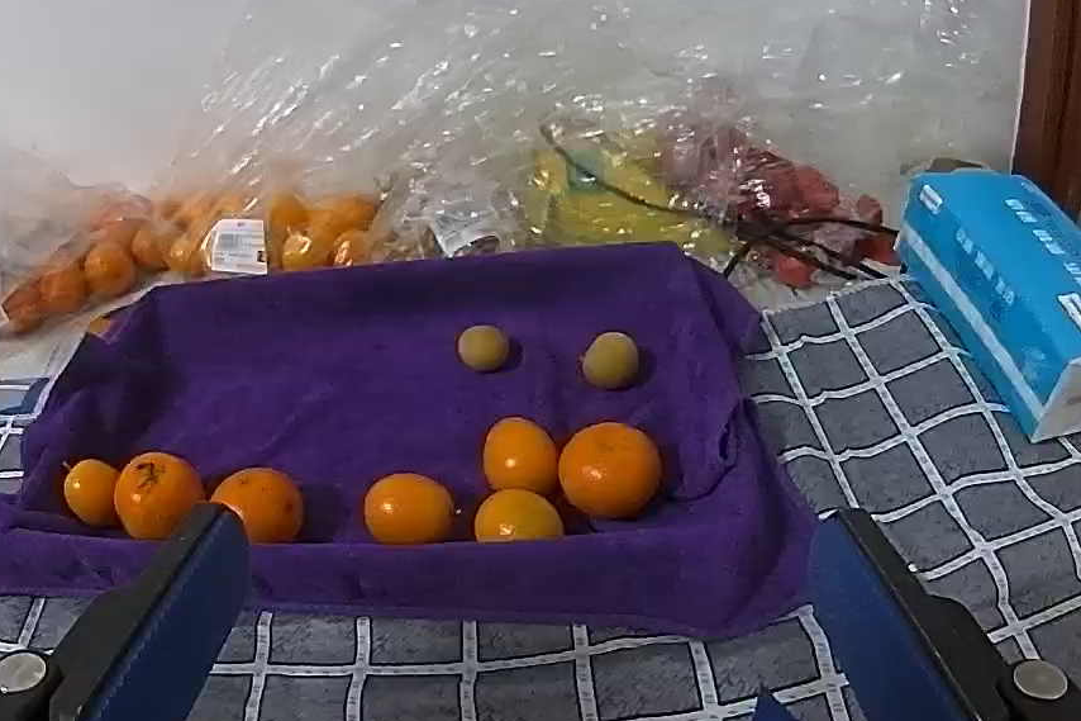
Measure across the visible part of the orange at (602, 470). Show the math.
True span ≈ 4.1 cm
Edge pixels: (558, 470), (660, 470)
Span in the image = 660 − 558 = 102 px
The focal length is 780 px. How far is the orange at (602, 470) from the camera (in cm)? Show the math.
Depth = focal length × true span / span in the image = 780 × 4.1 / 102 = 31.4 cm
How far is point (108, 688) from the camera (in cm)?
6.2
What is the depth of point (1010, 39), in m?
0.545
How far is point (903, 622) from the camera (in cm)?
7.8
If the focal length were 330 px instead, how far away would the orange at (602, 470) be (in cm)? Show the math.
Depth = focal length × true span / span in the image = 330 × 4.1 / 102 = 13.3 cm
